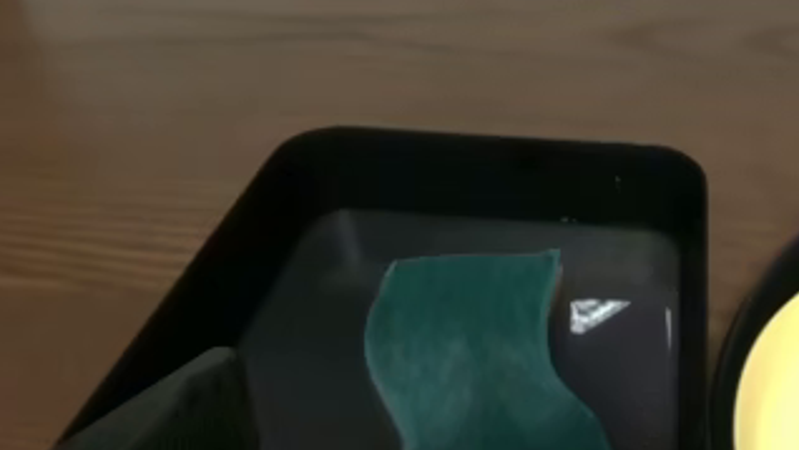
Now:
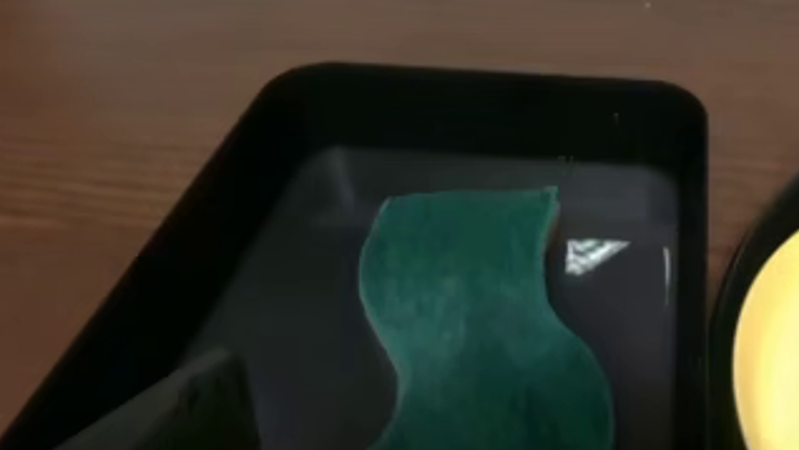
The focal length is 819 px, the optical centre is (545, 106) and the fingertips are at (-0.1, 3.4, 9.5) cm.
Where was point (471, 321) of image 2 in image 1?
[476, 384]
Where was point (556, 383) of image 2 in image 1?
[559, 447]
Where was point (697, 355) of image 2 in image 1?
[698, 422]
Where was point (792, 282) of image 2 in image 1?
[792, 346]
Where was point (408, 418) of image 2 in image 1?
out of view
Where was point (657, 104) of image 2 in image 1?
[656, 168]
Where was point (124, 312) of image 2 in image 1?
[136, 375]
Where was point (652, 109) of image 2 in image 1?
[652, 173]
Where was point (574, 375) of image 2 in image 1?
[577, 439]
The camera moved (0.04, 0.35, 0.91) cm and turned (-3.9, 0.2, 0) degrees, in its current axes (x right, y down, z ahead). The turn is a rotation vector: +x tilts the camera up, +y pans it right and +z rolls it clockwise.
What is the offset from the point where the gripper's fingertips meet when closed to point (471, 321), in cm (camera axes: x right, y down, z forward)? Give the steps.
Same point in image 1: (476, 384)
Lens distortion: small
Without the rotation = (476, 384) rotated by (3.9, -0.2, 0) degrees = (475, 323)
Parallax in x = 475 - 471 = 4 px, too small to triangulate
Depth by eye: about 25.7 cm
Right of the camera = (x - centre x) * depth / focal length = (471 - 545) * 25.7 / 819 = -2.3 cm
Down from the camera = (y - centre y) * depth / focal length = (321 - 106) * 25.7 / 819 = 6.7 cm
From the fingertips = (right, down, depth) - fingertips = (-2.3, 6.7, 25.7) - (-0.1, 3.4, 9.5) = (-2.2, 3.3, 16.2) cm
Between the fingers? no
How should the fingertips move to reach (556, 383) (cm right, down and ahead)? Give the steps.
Same point in image 1: (559, 447)
Lens distortion: small
Without the rotation = (559, 447) rotated by (3.9, -0.2, 0) degrees = (556, 383)
Parallax in x = 556 - 556 = 0 px, too small to triangulate
Depth by eye: about 23.9 cm
Right of the camera = (x - centre x) * depth / focal length = (556 - 545) * 23.9 / 819 = 0.3 cm
Down from the camera = (y - centre y) * depth / focal length = (383 - 106) * 23.9 / 819 = 8.1 cm
From the fingertips = (right, down, depth) - fingertips = (0.3, 8.1, 23.9) - (-0.1, 3.4, 9.5) = (0.4, 4.7, 14.4) cm
Between the fingers? no
